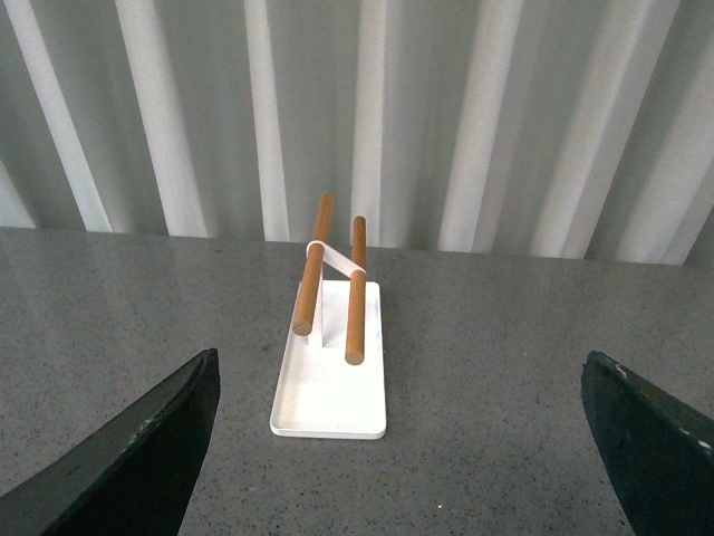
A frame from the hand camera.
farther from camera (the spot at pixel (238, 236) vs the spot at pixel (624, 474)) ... The spot at pixel (238, 236)
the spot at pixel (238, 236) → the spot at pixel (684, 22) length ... 700 millimeters
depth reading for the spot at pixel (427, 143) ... 656 millimeters
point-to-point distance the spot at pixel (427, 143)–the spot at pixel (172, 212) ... 412 millimeters
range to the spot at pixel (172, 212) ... 706 millimeters
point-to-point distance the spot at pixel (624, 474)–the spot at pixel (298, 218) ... 646 millimeters
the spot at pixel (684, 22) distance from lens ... 558 millimeters
